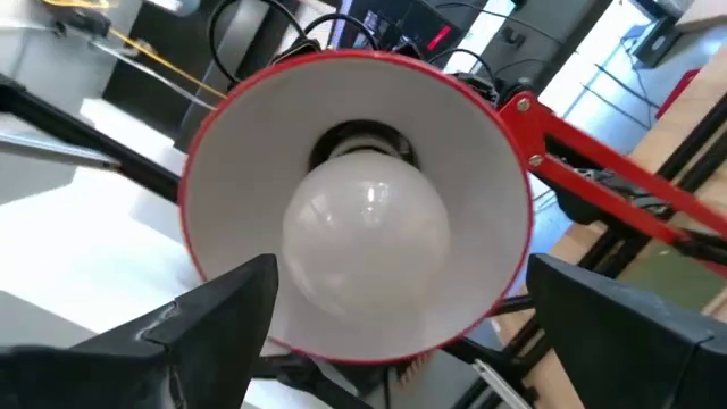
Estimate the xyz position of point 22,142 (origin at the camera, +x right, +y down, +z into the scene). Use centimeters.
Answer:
(-46.0, -8.3, 48.0)

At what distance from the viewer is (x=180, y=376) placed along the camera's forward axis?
0.202ft

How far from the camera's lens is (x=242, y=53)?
114.63 inches

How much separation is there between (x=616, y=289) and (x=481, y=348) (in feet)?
2.31

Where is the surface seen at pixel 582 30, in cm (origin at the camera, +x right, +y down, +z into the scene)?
(49.6, -41.1, 85.2)

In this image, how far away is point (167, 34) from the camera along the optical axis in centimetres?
282.3

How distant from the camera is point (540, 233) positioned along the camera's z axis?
209.7cm

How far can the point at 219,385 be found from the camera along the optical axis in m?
0.07

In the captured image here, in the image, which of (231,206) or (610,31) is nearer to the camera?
(231,206)

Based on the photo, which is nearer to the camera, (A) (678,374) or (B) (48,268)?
(A) (678,374)

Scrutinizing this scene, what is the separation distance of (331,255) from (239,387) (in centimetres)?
5.2

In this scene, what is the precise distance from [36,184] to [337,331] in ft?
11.92

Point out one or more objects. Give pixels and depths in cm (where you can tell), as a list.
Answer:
- shade [489, 170]
- white lightbulb [364, 243]: 12.5 cm

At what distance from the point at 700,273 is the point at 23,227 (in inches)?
139.20

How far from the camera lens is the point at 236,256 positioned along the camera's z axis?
163mm

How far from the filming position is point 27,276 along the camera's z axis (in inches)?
90.44

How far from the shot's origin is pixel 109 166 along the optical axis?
0.56m

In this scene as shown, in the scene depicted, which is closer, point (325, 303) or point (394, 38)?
point (325, 303)
